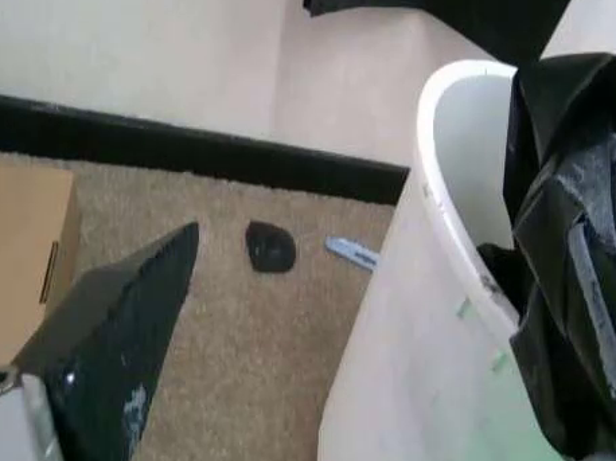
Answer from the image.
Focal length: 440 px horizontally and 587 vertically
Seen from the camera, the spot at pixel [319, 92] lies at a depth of 0.535 meters.
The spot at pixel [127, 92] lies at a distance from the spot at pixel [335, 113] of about 0.243 meters.
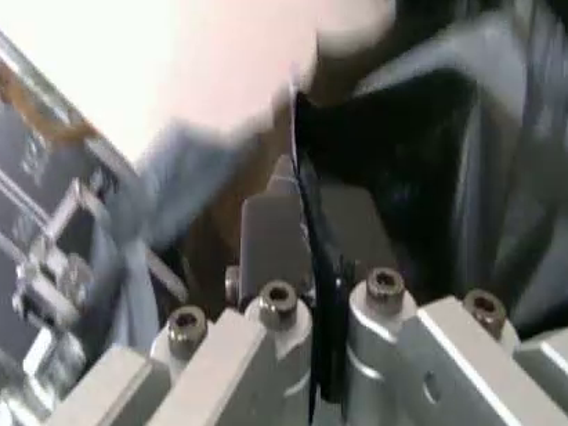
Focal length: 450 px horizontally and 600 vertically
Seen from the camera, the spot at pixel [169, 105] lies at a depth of 0.687 meters.
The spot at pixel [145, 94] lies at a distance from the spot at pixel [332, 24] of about 0.344 meters.
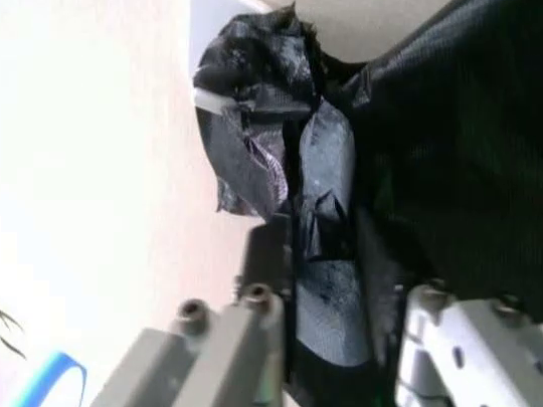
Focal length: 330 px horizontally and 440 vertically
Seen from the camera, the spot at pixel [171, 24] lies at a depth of 0.202 meters.
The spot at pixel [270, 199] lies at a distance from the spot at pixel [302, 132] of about 0.026 meters.
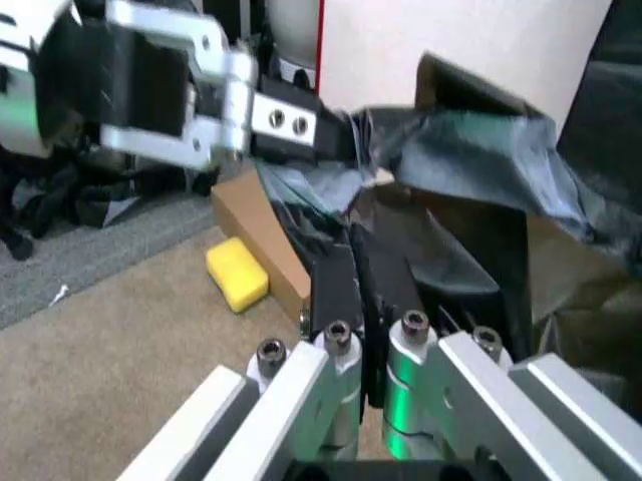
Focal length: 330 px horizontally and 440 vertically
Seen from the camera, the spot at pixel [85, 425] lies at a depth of 0.399 meters.
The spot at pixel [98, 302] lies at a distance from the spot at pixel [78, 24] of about 0.503 meters.
